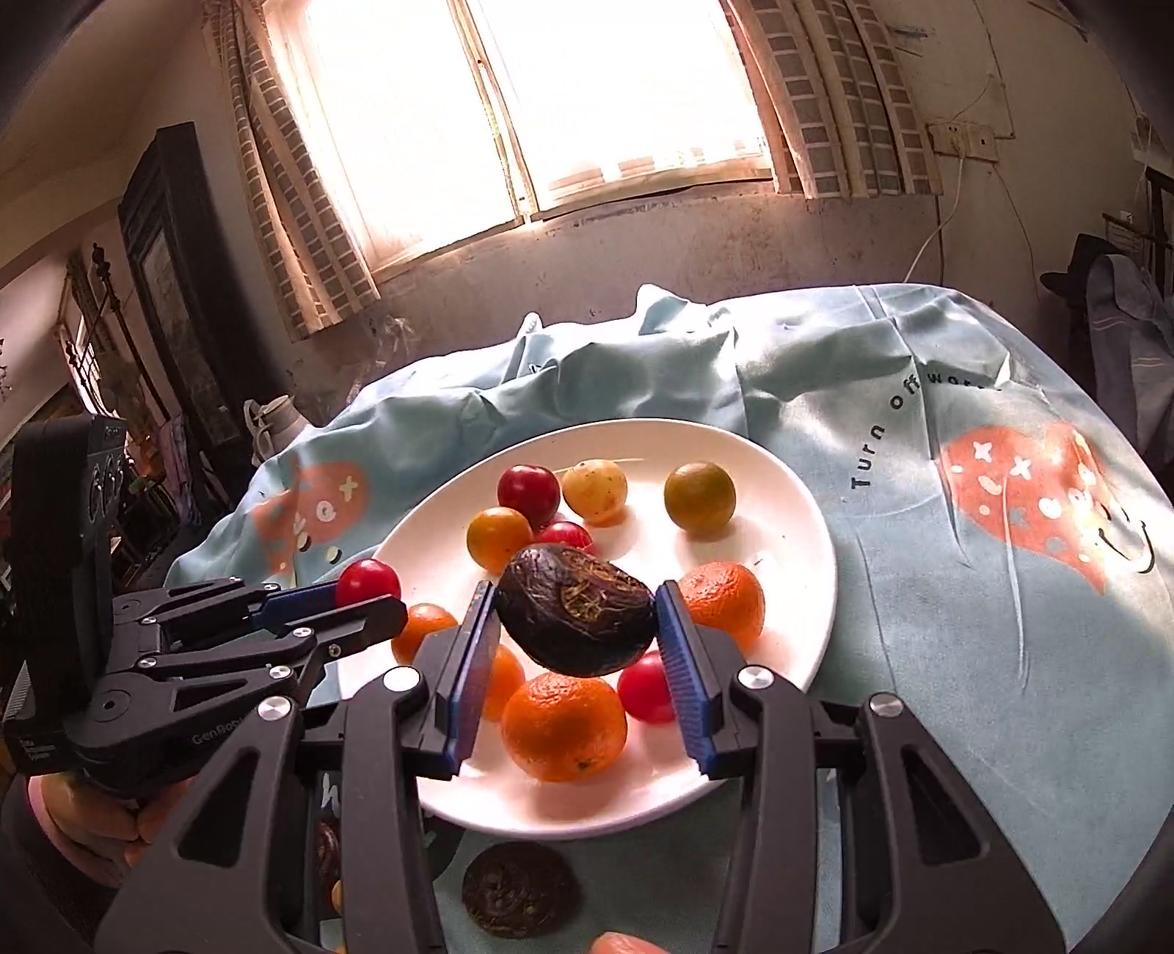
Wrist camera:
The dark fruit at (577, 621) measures 4 cm across.
